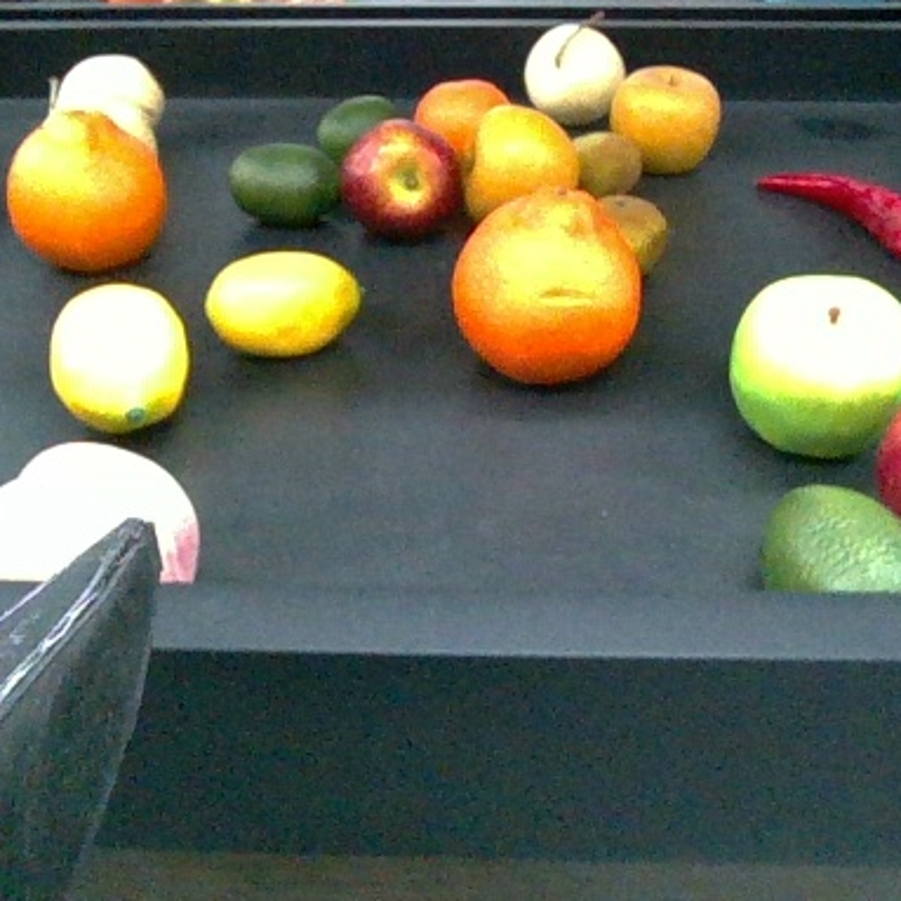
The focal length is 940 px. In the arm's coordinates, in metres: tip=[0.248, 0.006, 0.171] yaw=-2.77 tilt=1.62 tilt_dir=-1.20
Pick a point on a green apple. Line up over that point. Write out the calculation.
Green apple: pixel (824, 358)
Spot straight below the gripper: below the image
Error right in the image ≈ 0.148 m
Error up in the image ≈ 0.281 m
Image right, in the arm's axes = (cos(yaw), sin(yaw)) = (cos(-2.77), sin(-2.77)) = (-0.932, -0.363)
Image up, in the arm's axes = (-sin(yaw), cos(yaw)) = (0.363, -0.932)
Move = error right * image right + error up * image up = 0.148 * (-0.932, -0.363) + 0.281 * (0.363, -0.932) = (-0.036, -0.316) m
Goal = tip + move = (0.248, 0.006) + (-0.036, -0.316) = (0.212, -0.310) m
Distance to move = sqrt((-0.036)^2 + (-0.316)^2) = 0.318 m
Lined up before the move (within 0.02 m)? 0.318 >= 0.02, so no
